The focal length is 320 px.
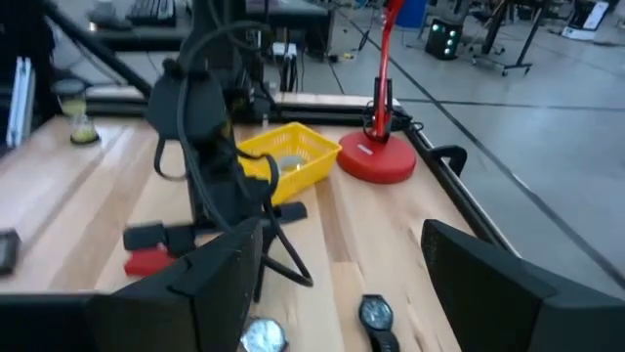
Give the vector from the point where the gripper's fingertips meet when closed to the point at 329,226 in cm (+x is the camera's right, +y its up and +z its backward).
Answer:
(1.3, -5.2, -34.4)

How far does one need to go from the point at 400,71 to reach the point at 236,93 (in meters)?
3.998

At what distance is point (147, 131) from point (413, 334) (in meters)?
0.574

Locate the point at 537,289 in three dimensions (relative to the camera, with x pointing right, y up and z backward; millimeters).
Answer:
(43, -22, -61)

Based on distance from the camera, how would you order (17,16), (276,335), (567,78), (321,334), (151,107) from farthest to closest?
(567,78), (17,16), (321,334), (276,335), (151,107)

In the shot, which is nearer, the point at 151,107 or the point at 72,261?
the point at 151,107

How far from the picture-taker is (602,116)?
3308 mm

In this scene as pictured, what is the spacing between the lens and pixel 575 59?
5.077m

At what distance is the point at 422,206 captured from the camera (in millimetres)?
507

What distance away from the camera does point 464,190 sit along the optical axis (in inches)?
20.90

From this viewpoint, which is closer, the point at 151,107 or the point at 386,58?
the point at 151,107

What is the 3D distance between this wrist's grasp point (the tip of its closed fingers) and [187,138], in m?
0.190

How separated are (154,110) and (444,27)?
5.075 meters

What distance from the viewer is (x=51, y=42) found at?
0.569 metres

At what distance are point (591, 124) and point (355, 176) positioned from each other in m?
3.744

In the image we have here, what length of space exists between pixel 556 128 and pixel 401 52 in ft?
7.889

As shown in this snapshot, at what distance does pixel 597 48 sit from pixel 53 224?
23.723 ft

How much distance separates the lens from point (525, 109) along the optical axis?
10.878 ft

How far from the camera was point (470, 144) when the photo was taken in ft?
8.470

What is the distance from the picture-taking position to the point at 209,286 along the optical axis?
0.217 ft

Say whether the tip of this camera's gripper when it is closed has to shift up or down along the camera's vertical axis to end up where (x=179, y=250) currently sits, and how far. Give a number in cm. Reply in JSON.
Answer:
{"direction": "down", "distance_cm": 5.1}

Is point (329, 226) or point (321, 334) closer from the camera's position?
point (321, 334)

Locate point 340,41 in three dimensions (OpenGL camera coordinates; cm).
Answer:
(39.1, 193.3, -453.0)

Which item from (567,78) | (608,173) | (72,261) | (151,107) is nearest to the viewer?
(151,107)

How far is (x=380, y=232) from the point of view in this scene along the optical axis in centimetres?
45.3

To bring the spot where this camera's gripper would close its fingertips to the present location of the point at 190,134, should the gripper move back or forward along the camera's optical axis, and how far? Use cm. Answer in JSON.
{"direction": "forward", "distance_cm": 14.6}

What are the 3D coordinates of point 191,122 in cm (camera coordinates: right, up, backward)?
(-9.8, 4.4, -25.6)
